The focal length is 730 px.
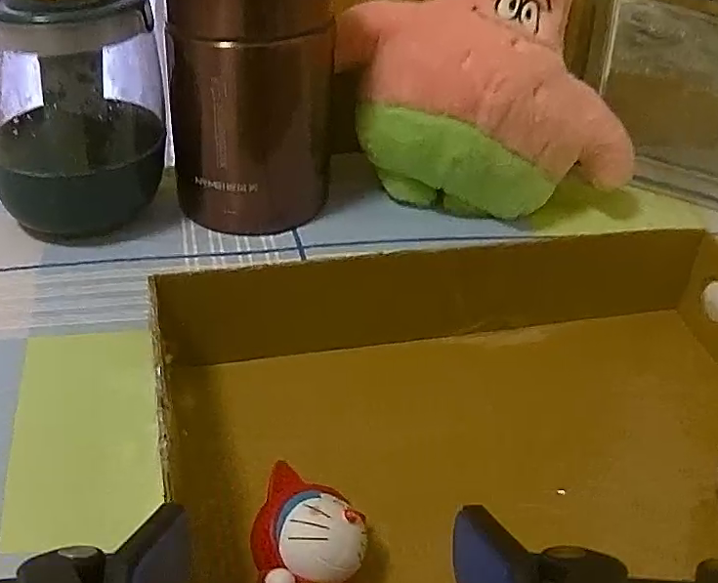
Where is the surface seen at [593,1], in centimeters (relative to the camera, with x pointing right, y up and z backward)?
(19.6, 24.3, -55.2)

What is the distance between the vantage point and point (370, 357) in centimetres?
39.8

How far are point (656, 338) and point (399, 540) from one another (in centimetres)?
22.7

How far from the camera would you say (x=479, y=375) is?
1.291 feet

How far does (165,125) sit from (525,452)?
323 millimetres

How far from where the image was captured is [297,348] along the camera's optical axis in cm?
39.0

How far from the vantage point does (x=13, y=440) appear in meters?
0.328

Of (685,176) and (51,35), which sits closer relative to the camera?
(51,35)

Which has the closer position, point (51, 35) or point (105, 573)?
point (105, 573)

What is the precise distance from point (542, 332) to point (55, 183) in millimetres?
315

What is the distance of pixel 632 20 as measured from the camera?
549 mm

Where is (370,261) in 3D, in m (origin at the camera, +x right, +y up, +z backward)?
(0.006, 0.016, -0.372)

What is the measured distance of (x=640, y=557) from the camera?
1.000ft

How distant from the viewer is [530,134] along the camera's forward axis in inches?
18.44

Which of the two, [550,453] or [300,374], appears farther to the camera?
[300,374]

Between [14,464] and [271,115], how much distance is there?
263mm

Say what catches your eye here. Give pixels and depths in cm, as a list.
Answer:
- brown flask (247, 84): 43.7 cm

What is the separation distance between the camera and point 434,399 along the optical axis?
0.376m
